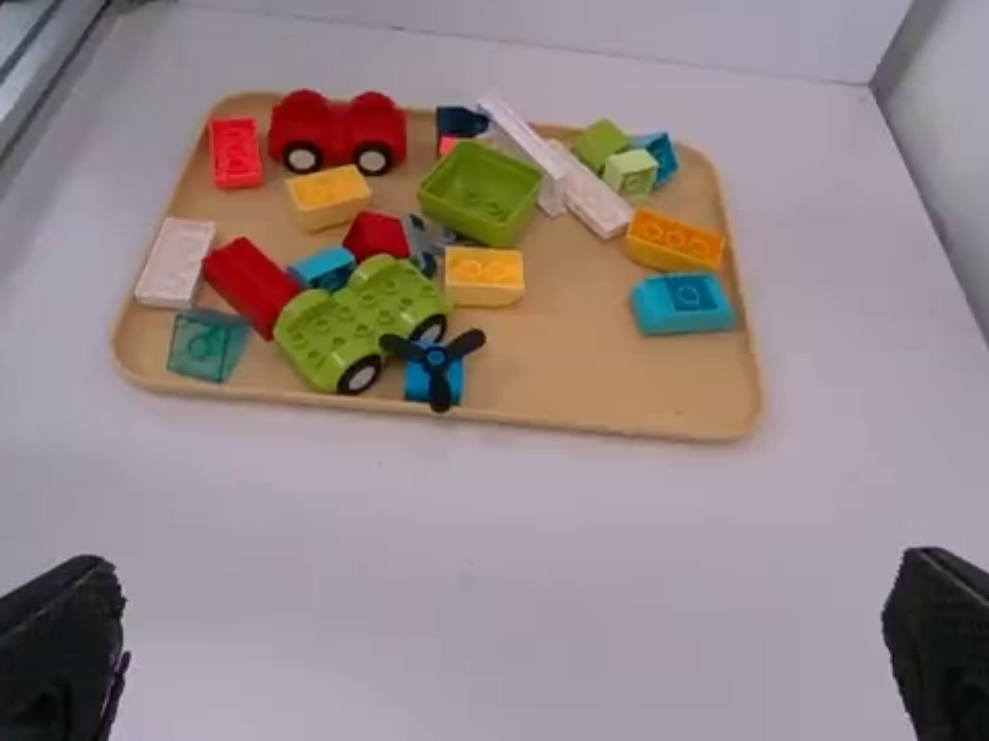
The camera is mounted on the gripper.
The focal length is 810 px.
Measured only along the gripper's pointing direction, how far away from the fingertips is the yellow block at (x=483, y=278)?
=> Around 0.383 m.
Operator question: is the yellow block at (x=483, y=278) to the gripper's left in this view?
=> Yes.
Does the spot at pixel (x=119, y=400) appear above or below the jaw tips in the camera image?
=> Above.
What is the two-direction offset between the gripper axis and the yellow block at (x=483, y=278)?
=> 0.016 m to the left, 0.130 m down.
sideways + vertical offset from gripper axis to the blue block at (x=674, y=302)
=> 0.104 m to the right, 0.149 m down.
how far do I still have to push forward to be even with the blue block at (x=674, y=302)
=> Around 0.388 m.
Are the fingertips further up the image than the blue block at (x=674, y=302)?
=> No.
